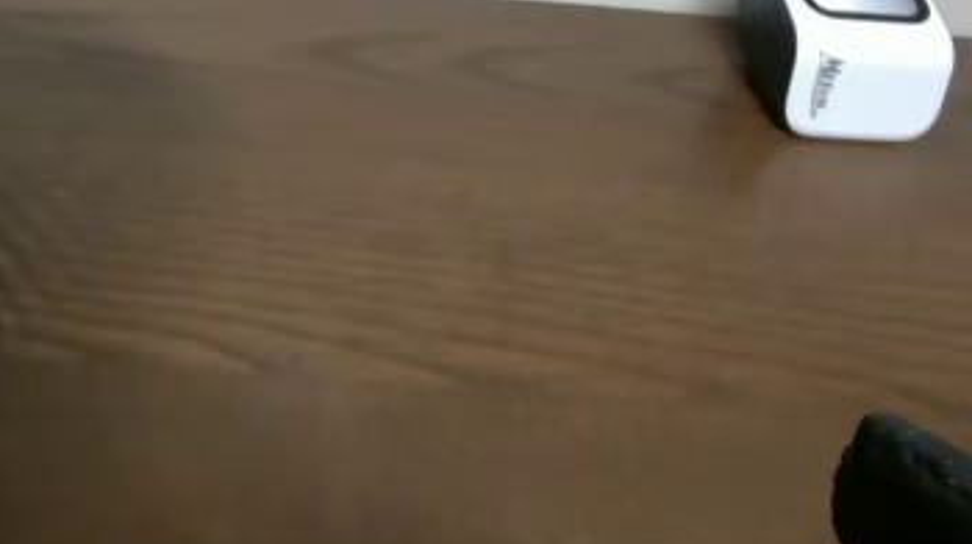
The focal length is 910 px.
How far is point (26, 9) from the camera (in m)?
0.539
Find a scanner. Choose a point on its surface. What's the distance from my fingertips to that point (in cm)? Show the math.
Where the fingertips would meet: pixel (394, 461), depth: about 9.5 cm
Scanner: pixel (851, 29), depth: about 45.3 cm
Forward = object depth - fingertip depth = 45.3 - 9.5 = 35.8 cm
Right of the fingertips: about 22.6 cm
Down from the fingertips: about -9.1 cm
Straight-line distance = sqrt(forward^2 + right^2 + down^2) = sqrt(35.8^2 + 22.6^2 + (-9.1)^2) = 43.3 cm
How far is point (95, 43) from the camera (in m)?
0.509
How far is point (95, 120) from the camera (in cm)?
44.3
